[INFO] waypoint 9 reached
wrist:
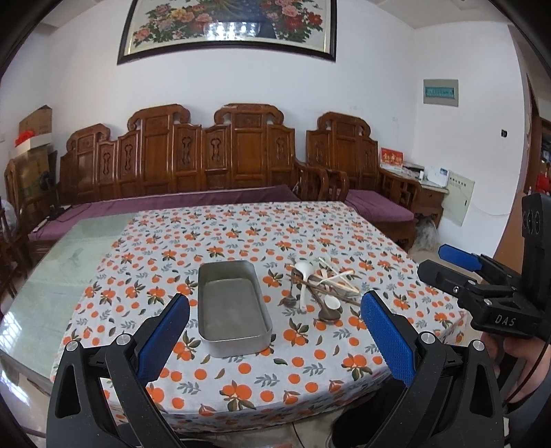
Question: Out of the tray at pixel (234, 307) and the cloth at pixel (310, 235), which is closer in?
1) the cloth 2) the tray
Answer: 2) the tray

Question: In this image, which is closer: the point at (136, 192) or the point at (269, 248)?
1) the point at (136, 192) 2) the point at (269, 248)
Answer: 2) the point at (269, 248)

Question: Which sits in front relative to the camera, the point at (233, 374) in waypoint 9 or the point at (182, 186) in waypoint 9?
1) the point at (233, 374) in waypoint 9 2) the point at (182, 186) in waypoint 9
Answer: 1) the point at (233, 374) in waypoint 9

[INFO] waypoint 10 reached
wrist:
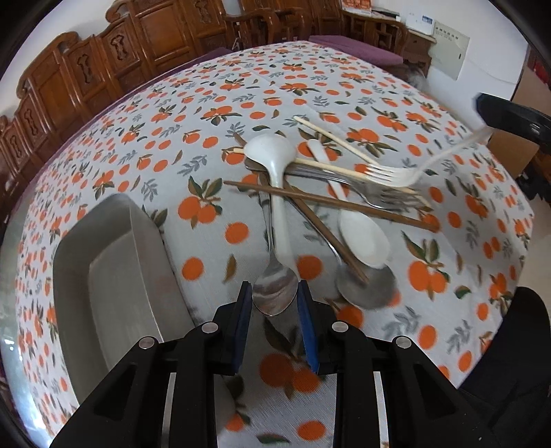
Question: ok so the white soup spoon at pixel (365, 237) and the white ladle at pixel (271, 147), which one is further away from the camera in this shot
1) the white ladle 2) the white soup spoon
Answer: 1) the white ladle

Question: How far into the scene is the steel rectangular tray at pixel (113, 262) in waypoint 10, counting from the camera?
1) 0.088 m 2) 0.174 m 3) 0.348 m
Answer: 2) 0.174 m

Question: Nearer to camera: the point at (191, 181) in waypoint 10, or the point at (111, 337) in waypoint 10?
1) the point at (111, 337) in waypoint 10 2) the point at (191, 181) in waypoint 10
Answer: 1) the point at (111, 337) in waypoint 10

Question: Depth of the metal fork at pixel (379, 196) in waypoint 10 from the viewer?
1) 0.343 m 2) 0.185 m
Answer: 2) 0.185 m

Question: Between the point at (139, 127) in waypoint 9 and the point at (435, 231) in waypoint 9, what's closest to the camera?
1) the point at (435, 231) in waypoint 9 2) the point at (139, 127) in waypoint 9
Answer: 2) the point at (139, 127) in waypoint 9

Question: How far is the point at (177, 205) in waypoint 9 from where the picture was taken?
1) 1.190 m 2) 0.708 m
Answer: 1) 1.190 m

